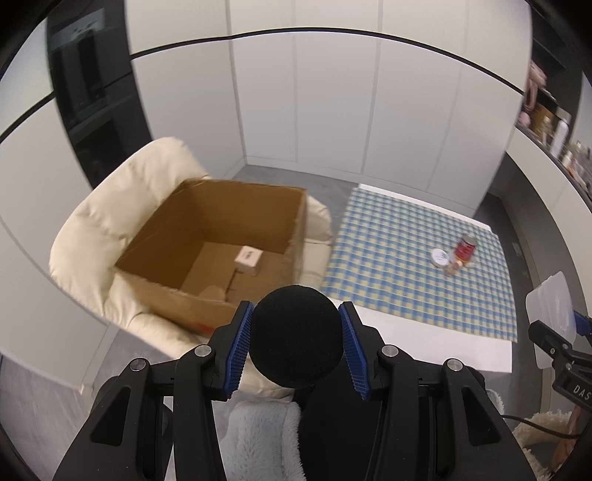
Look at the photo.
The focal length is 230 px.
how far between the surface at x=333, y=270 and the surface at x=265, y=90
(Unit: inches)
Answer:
around 50.9 inches
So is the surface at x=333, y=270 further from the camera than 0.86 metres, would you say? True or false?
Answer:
false
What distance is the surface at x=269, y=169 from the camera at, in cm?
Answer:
around 165.3 centimetres
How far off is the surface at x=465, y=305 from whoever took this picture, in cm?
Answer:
around 45.2 centimetres
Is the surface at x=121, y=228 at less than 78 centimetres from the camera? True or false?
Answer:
true
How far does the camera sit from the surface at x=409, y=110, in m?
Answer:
around 0.996 metres
